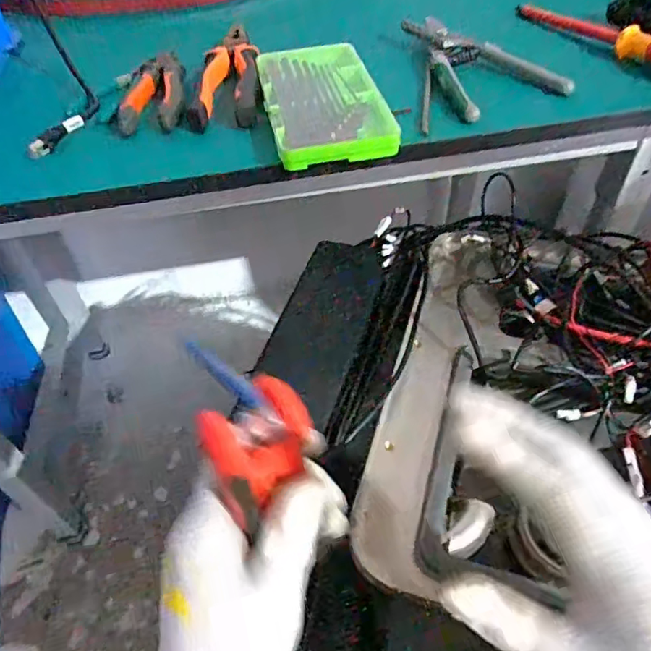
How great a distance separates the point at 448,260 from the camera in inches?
22.33

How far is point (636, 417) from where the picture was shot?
16.84 inches

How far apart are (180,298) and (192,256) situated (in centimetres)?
11.6

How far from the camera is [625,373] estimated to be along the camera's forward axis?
0.426 m

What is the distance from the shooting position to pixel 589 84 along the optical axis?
1.805 ft

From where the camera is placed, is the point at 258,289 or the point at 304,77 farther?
the point at 258,289

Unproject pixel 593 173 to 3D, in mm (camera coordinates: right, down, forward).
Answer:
(296, -168, 598)

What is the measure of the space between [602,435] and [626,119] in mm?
323

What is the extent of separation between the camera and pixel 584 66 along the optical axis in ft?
1.796

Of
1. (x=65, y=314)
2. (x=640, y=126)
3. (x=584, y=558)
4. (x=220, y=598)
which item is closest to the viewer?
(x=584, y=558)

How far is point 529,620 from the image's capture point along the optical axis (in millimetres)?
213

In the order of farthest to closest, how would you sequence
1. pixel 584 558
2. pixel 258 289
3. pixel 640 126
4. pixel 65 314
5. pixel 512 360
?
pixel 258 289 → pixel 65 314 → pixel 640 126 → pixel 512 360 → pixel 584 558

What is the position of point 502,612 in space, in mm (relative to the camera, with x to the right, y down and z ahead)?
(70, 114, 215)

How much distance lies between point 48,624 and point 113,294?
69.6 centimetres

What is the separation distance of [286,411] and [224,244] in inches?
44.94

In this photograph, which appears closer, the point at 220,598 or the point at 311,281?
the point at 220,598

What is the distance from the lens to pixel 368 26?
0.824 metres

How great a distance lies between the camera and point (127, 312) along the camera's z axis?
52.05 inches

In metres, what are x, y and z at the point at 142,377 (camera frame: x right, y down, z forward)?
(-0.467, 0.133, 1.378)

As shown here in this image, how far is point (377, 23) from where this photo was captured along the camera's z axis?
0.818 meters

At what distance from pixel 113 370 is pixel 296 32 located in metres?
0.891

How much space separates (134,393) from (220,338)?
256 mm

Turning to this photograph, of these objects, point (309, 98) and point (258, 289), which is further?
point (258, 289)
